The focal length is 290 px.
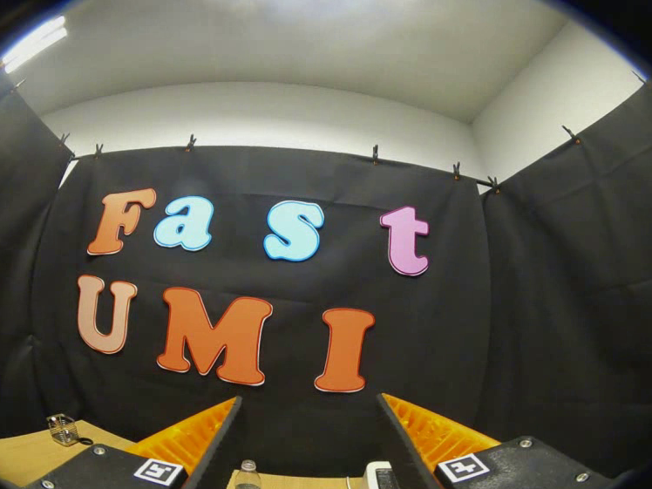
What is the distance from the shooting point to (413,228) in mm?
950

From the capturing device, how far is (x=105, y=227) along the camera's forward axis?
34.05 inches

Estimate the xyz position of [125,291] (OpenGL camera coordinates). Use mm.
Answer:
(-674, -148, -785)

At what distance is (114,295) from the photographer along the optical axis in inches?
30.53

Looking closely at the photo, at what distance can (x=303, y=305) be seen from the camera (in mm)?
840

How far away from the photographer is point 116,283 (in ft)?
2.60

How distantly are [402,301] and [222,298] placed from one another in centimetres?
56.0

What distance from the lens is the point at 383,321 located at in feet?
2.77

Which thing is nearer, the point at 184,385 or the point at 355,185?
the point at 184,385

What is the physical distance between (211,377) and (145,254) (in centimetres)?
52.4

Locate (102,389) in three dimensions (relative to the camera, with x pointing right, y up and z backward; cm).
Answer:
(-77.6, -52.5, -64.0)

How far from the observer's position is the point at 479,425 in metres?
0.71

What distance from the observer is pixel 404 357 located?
31.88 inches

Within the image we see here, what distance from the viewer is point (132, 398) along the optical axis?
0.66 meters

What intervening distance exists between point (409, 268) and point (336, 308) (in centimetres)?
27.6

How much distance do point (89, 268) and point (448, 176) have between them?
1.46 meters

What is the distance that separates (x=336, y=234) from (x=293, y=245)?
5.75 inches

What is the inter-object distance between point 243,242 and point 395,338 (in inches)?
23.21

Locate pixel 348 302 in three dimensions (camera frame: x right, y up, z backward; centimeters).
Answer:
(6.9, -19.7, -85.2)
